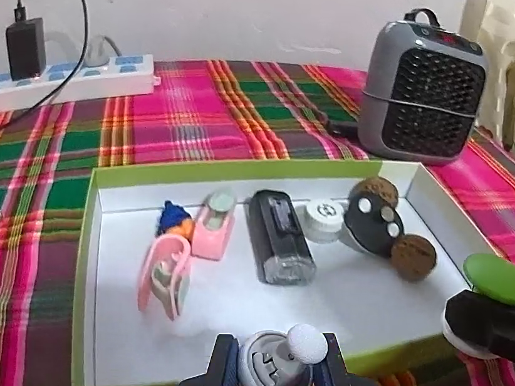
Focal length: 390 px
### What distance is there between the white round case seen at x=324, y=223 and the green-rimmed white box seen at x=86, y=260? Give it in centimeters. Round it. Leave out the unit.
14

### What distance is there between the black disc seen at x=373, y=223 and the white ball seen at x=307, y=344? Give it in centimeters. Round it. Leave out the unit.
16

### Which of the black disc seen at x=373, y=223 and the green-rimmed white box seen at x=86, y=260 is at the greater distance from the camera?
black disc

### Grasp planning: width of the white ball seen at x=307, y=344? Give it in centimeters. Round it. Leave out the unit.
1

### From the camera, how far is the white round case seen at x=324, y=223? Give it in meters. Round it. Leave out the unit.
0.24

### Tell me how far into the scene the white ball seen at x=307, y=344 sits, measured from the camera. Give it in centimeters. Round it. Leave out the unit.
10

